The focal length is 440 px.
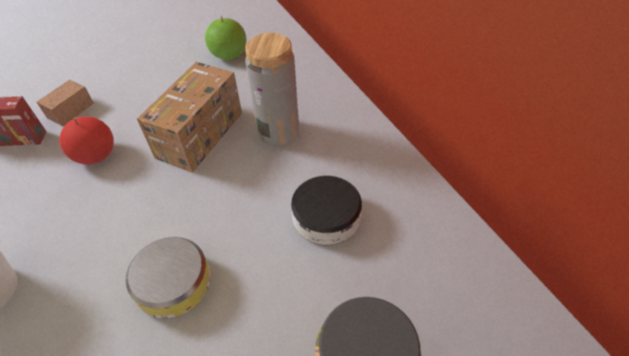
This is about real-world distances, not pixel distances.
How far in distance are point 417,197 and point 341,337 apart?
262mm

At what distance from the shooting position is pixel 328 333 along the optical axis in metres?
0.356

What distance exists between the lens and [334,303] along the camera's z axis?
0.479m

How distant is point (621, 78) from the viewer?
0.470 m

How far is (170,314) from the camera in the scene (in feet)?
1.513

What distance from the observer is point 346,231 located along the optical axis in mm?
509

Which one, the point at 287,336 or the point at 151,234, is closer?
the point at 287,336

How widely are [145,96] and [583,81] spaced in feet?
2.017

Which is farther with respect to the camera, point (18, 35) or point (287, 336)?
point (18, 35)

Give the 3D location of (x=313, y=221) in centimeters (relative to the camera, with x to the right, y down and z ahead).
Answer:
(-0.1, 5.0, 50.6)

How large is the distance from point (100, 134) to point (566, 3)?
59.0 centimetres

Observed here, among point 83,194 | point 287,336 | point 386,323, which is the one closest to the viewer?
point 386,323

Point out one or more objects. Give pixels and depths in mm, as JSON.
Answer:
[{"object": "jar", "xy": [273, 87], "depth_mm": 545}, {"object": "box", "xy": [65, 102], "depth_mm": 654}, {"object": "can", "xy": [326, 210], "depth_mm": 515}]

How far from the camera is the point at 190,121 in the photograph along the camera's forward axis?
55.8 centimetres

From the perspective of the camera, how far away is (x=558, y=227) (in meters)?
0.634

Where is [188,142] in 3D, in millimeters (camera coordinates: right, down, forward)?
(-163, -46, 570)

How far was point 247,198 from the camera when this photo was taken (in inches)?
22.54

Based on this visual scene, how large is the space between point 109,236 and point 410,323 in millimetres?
379
